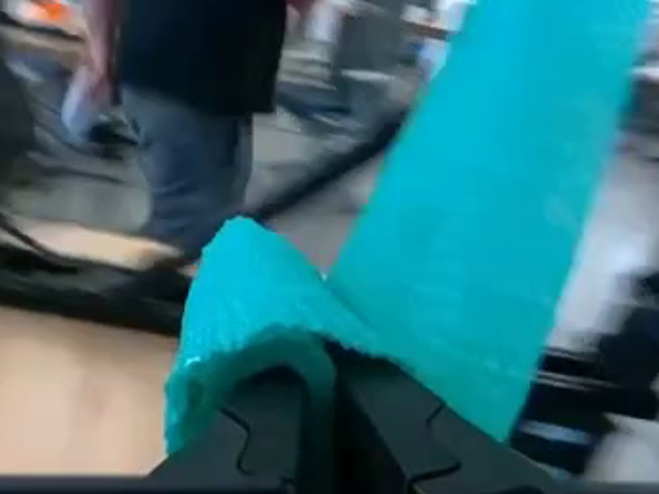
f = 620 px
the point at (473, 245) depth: 12 cm.
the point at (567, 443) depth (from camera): 57 cm.
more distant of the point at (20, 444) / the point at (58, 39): The point at (58, 39).
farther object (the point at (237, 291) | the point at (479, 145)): The point at (479, 145).
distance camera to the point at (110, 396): 41 cm.
